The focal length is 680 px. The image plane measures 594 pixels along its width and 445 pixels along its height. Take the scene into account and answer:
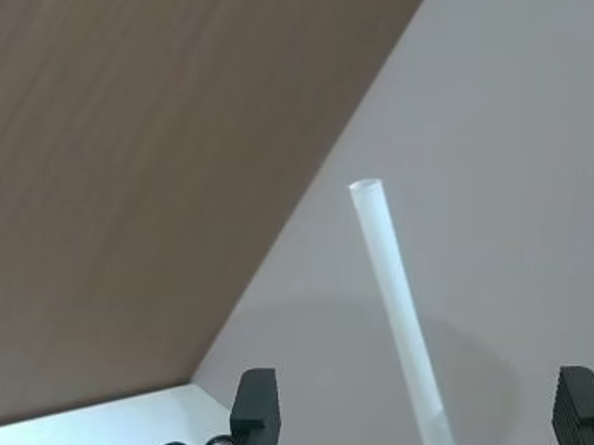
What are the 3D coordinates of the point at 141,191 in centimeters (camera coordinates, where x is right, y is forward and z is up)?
(-11.7, 54.3, 2.3)

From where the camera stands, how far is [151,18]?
44.6cm

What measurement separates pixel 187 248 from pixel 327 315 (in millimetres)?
193

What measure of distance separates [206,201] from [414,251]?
0.771ft

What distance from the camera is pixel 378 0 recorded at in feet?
2.185

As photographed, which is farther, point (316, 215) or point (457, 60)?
point (316, 215)

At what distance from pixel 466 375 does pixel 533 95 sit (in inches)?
11.96

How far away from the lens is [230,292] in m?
0.776

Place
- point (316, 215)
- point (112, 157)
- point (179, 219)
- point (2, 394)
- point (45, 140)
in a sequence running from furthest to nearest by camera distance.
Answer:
1. point (316, 215)
2. point (179, 219)
3. point (2, 394)
4. point (112, 157)
5. point (45, 140)

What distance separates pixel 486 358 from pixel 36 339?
0.426 meters

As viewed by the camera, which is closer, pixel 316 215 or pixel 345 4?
pixel 345 4

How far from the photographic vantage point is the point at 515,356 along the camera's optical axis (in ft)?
2.225

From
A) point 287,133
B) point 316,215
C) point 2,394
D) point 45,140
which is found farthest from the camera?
point 316,215

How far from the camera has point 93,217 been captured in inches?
20.25

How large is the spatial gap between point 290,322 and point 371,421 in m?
0.144

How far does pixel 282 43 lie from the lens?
0.578 metres

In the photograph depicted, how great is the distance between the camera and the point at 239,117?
1.939ft

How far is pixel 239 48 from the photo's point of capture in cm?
53.6

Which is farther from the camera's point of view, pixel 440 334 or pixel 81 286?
pixel 440 334

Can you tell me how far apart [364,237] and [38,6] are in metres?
0.445

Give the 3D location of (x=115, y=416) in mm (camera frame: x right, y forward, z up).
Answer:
(-171, 667, -186)

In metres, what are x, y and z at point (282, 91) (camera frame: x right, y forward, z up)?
(-0.011, 0.623, 0.117)

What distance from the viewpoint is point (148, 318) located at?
0.663 metres
